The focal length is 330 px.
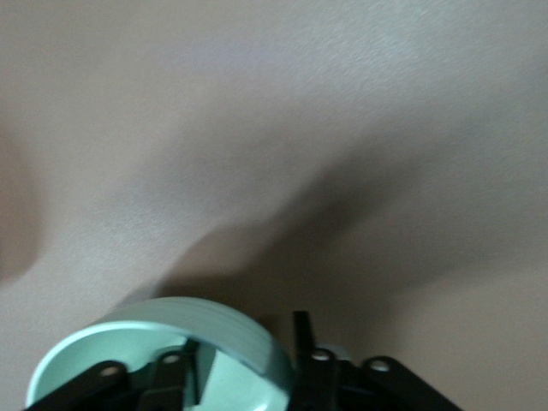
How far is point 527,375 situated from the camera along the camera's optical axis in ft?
0.542

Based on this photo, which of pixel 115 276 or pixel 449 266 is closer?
pixel 449 266

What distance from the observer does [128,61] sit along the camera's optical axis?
6.03 inches

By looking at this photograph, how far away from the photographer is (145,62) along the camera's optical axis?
0.498ft

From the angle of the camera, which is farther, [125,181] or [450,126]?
[125,181]

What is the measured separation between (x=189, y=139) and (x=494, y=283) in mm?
160

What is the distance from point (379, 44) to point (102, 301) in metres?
0.202

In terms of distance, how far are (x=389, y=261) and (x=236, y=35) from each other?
0.125m

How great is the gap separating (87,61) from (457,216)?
187 mm

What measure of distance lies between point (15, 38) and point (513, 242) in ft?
0.827

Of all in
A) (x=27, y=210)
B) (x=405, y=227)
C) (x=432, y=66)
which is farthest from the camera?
(x=27, y=210)

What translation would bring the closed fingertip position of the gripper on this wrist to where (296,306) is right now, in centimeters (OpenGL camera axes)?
(2.2, 0.6, -1.3)

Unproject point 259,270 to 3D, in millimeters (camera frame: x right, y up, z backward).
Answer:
(-9, -33, -174)

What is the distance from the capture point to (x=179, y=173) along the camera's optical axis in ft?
0.542

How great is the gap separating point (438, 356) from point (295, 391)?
11.6cm

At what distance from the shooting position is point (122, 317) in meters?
0.138

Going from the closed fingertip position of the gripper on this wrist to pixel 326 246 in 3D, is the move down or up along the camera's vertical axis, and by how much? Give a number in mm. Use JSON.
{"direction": "up", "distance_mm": 40}

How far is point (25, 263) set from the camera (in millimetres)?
198

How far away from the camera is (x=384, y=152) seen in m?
0.147

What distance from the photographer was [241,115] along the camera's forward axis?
15.2 centimetres

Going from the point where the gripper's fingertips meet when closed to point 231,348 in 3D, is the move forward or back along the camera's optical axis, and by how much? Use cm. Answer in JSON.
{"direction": "back", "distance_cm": 3.4}

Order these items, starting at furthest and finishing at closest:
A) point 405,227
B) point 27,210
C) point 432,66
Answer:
point 27,210
point 405,227
point 432,66

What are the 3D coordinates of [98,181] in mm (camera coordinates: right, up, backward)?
(-94, 13, -174)

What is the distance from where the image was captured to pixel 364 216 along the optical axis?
0.157 metres

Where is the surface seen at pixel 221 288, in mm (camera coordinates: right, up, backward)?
(-30, -44, -181)

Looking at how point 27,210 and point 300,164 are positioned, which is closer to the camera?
point 300,164

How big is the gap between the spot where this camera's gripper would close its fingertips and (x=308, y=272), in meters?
0.038
